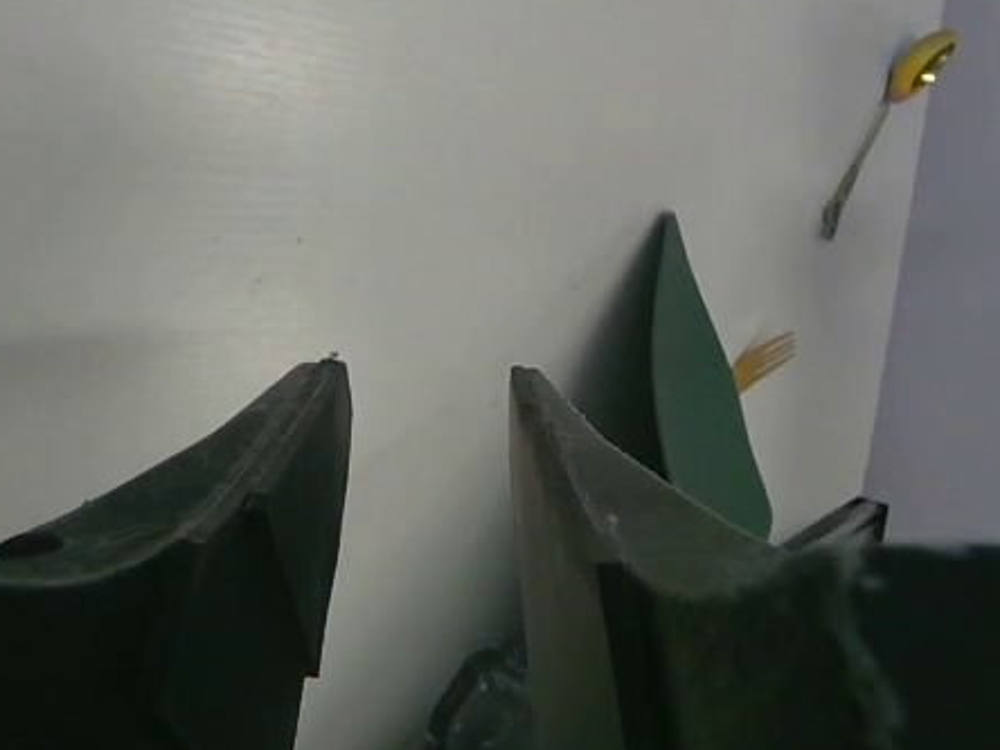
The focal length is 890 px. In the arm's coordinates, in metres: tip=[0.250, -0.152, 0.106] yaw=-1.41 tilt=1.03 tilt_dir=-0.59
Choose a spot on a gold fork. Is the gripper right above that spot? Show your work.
Gold fork: at (773, 352)
Spot straight below the gripper: (126, 286)
Error right in the picture: about 0.416 m
Error up in the picture: about -0.109 m
Picture right, in the arm's axes = (cos(yaw), sin(yaw)) = (cos(-1.41), sin(-1.41)) = (0.160, -0.987)
Picture up, in the arm's axes = (-sin(yaw), cos(yaw)) = (0.987, 0.160)
Move = error right * picture right + error up * picture up = 0.416 * (0.160, -0.987) + (-0.109) * (0.987, 0.160) = (-0.041, -0.428) m
Target = tip + move = (0.250, -0.152) + (-0.041, -0.428) = (0.209, -0.580) m
Length of the move = sqrt((-0.041)^2 + (-0.428)^2) = 0.430 m
Lined up (within 0.02 m)? 0.430 >= 0.02, so no
